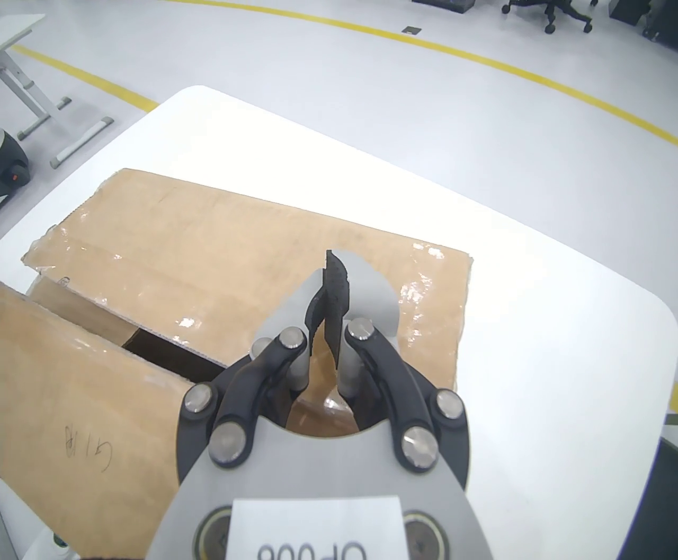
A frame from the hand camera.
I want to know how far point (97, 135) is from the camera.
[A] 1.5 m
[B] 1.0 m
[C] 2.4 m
[A] 1.5 m
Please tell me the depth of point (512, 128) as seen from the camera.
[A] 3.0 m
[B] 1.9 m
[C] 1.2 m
[C] 1.2 m
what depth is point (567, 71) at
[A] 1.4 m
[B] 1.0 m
[A] 1.4 m
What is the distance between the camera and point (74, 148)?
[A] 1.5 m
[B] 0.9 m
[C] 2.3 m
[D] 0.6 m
[A] 1.5 m
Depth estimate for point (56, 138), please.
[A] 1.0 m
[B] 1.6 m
[B] 1.6 m
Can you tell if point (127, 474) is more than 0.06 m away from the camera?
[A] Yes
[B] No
[A] Yes
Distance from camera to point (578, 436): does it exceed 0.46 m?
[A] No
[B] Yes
[A] No
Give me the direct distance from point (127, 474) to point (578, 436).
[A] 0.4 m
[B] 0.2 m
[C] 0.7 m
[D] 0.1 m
[A] 0.4 m
